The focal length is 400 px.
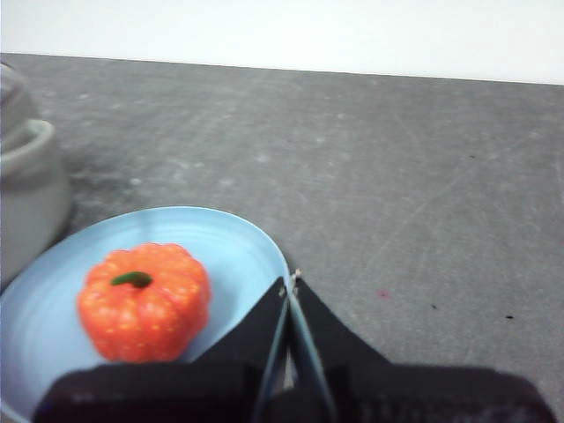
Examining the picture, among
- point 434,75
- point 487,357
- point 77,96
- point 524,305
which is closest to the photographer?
point 487,357

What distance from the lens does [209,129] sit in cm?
54.7

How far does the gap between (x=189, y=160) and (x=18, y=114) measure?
209 mm

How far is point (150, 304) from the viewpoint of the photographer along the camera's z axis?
23.4 cm

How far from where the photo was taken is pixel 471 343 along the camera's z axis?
0.273 metres

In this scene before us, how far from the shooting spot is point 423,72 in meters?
0.711

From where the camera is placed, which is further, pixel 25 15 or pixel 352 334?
pixel 25 15

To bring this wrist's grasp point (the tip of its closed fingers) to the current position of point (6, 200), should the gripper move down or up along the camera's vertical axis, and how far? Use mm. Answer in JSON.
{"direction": "up", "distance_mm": 32}

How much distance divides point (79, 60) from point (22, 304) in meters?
0.692

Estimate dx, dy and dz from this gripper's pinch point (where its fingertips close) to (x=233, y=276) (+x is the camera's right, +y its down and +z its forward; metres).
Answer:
(-0.045, 0.028, 0.188)

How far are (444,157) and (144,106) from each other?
441 millimetres

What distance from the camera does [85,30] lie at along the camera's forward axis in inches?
31.68

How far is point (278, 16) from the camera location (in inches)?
27.94

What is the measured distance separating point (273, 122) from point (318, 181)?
16.4 centimetres

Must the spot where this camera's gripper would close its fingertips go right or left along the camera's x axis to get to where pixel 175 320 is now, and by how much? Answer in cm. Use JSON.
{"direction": "left", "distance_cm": 6.8}

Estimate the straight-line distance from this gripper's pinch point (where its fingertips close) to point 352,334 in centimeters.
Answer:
4.5

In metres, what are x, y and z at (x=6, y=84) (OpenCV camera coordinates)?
(-0.210, -0.094, 0.296)

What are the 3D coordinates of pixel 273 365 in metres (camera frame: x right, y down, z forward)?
(-0.004, 0.035, 0.090)

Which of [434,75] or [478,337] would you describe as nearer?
[478,337]

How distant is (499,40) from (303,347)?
0.725 metres

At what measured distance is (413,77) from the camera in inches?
27.91

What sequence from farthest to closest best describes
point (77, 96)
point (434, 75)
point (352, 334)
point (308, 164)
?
point (434, 75) → point (77, 96) → point (308, 164) → point (352, 334)

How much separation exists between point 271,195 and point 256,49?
44.4 centimetres

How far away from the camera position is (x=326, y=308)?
0.102 m

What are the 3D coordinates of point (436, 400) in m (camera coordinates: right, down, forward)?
(0.019, 0.025, 0.052)

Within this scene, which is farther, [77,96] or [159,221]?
[77,96]

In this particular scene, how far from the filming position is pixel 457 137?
516 millimetres
